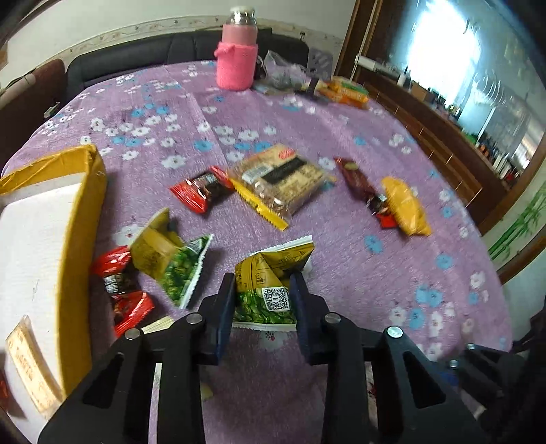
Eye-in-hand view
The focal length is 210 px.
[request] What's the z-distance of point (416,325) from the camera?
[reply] 13.6 cm
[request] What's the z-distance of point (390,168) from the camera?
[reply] 27.0 cm
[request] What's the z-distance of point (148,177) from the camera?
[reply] 18.9 cm
